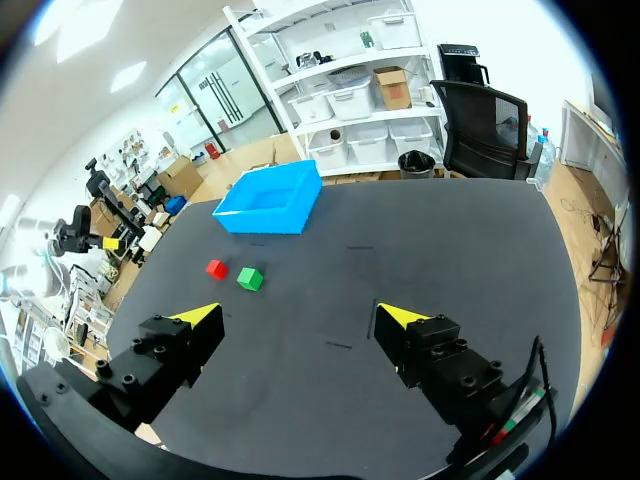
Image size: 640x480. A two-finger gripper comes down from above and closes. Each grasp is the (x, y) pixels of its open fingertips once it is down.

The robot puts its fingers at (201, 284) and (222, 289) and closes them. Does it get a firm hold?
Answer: No

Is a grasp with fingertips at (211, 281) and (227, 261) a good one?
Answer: Yes

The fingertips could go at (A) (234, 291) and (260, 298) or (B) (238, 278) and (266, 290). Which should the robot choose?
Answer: B

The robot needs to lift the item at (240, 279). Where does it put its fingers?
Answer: [[238, 298], [254, 264]]

